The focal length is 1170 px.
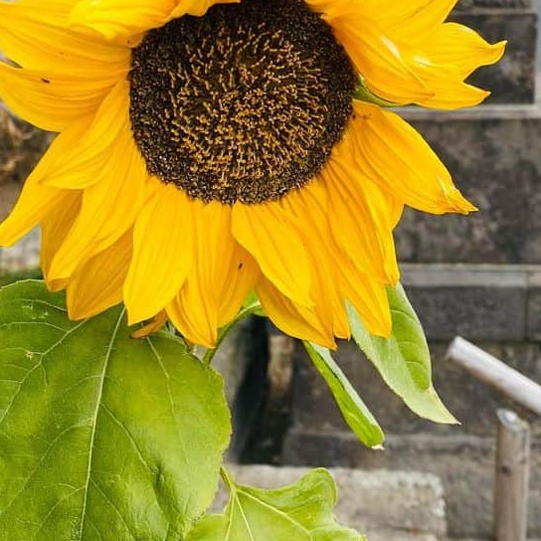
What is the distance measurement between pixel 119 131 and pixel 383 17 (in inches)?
9.0

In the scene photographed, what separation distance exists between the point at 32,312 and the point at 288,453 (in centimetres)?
359

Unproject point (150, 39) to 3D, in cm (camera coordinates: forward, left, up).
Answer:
(90, 9, 18)

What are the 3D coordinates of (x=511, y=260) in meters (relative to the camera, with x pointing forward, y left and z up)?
(4.31, -0.90, 0.04)

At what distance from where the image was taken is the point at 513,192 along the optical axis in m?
4.24

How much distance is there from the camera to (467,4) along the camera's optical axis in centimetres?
428

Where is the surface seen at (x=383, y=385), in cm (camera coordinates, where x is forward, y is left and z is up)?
(444, -43, -43)

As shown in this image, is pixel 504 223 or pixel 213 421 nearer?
pixel 213 421

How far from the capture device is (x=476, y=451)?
4.38 metres

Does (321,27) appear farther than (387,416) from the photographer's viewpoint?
No

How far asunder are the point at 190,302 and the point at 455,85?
0.28 metres

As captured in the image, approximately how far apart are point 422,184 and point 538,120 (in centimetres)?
330

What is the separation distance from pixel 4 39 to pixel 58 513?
0.38m

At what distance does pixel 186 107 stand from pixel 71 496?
0.33 m

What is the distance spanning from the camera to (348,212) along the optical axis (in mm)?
1006

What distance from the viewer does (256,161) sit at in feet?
3.14

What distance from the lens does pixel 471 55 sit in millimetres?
959

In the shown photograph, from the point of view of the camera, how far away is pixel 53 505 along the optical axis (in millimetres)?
955

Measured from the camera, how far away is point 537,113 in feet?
13.7

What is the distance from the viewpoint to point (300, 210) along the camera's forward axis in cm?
100
